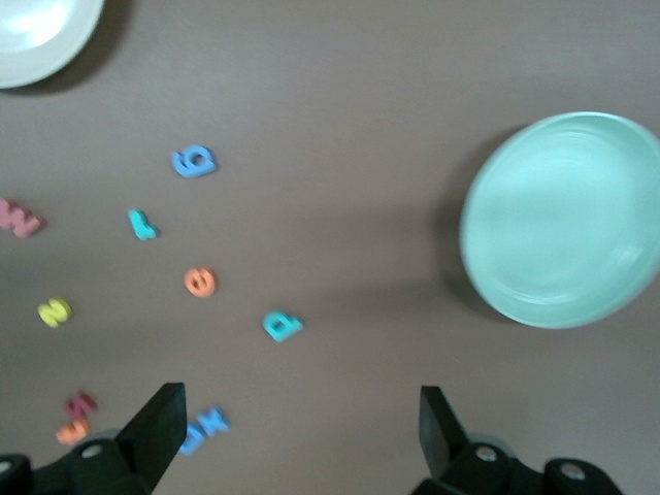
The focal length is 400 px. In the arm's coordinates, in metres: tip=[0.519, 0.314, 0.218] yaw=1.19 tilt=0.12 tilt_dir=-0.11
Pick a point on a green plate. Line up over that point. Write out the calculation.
Green plate: at (560, 221)
Spot straight below the gripper: (311, 257)
Error right in the image ≈ 0.237 m
Error up in the image ≈ 0.031 m
Image right, in the arm's axes = (cos(yaw), sin(yaw)) = (cos(1.19), sin(1.19)) = (0.372, 0.928)
Image up, in the arm's axes = (-sin(yaw), cos(yaw)) = (-0.928, 0.372)
Move = error right × image right + error up × image up = 0.237 × (0.372, 0.928) + 0.031 × (-0.928, 0.372) = (0.059, 0.231) m
New position = tip + move = (0.519, 0.314) + (0.059, 0.231) = (0.578, 0.545) m
Distance to move = √(0.059² + 0.231²) = 0.238 m
Lined up already (within 0.02 m)? 0.238 ≥ 0.02, so no
